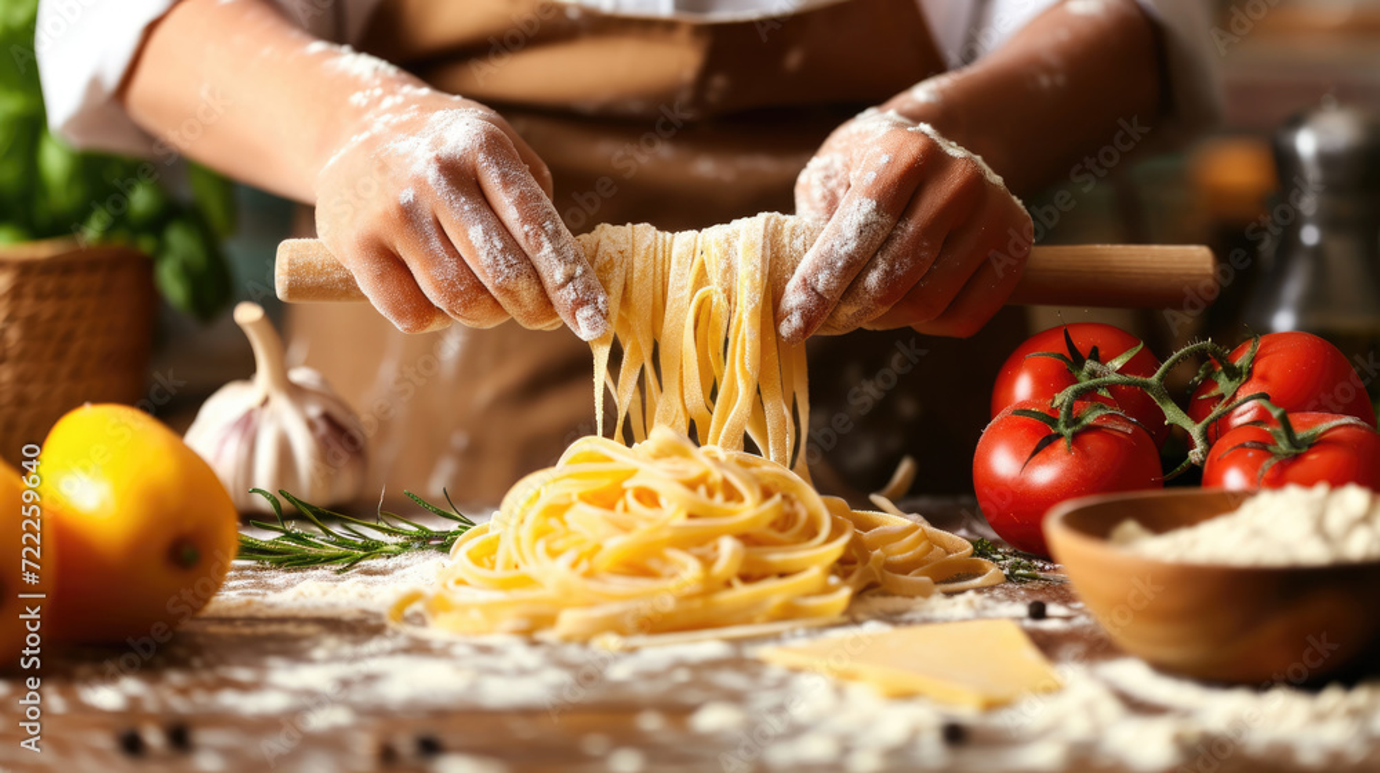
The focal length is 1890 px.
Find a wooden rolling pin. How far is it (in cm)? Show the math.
Pixel: (1034, 287)
Opposite edges: (275, 274), (1213, 274)
Size in pixels = 1213 - 275 = 938 px
True size ≈ 35.2 cm
Distance from the camera = focal length * true size / size in pixels = 1890 * 35.2 / 938 = 70.9 cm
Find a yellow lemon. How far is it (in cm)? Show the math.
Pixel: (131, 526)
Opposite edges: (112, 405), (151, 653)
Size in pixels = sqrt((151 - 112)^2 + (653 - 405)^2) = 251 px
True size ≈ 7.7 cm
Distance from the camera = focal length * true size / size in pixels = 1890 * 7.7 / 251 = 58.0 cm
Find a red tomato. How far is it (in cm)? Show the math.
Pixel: (1055, 470)
Opposite edges: (974, 487), (1154, 446)
Size in pixels = sqrt((1154 - 974)^2 + (487 - 446)^2) = 185 px
True size ≈ 6.6 cm
Distance from the camera = focal length * true size / size in pixels = 1890 * 6.6 / 185 = 67.4 cm
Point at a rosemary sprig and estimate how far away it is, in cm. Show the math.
Pixel: (345, 536)
Opposite edges: (240, 541), (472, 525)
Size in pixels = sqrt((472 - 240)^2 + (541 - 525)^2) = 233 px
True size ≈ 8.8 cm
Distance from the camera = focal length * true size / size in pixels = 1890 * 8.8 / 233 = 71.4 cm
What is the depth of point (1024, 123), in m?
0.831
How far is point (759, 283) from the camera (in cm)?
68.6
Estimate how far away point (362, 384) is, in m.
0.918
